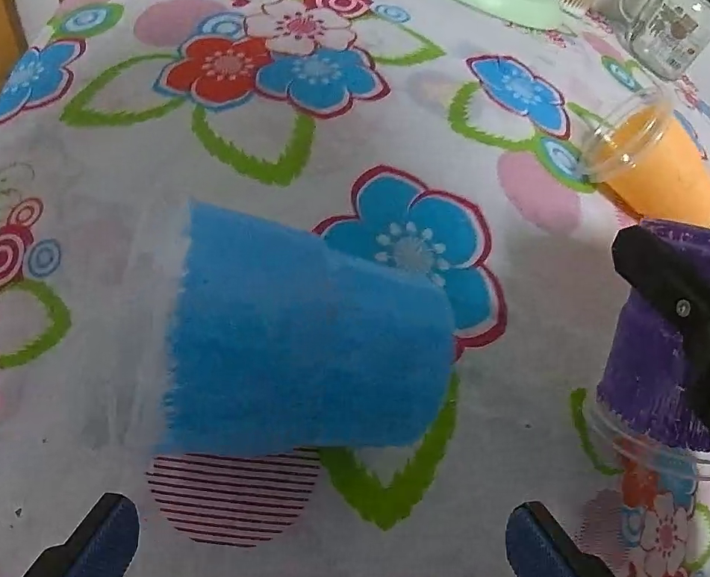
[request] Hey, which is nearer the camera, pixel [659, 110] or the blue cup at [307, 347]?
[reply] The blue cup at [307, 347] sits closer.
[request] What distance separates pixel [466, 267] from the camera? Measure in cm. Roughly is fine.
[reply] Approximately 19 centimetres.
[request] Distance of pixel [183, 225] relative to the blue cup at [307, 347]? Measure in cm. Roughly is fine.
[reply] Roughly 4 centimetres.
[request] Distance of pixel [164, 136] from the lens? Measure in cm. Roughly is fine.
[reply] Estimated at 19 centimetres.
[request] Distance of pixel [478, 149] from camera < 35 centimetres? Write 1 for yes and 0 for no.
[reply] 1
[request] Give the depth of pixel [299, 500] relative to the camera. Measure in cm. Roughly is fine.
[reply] The depth is 13 centimetres.
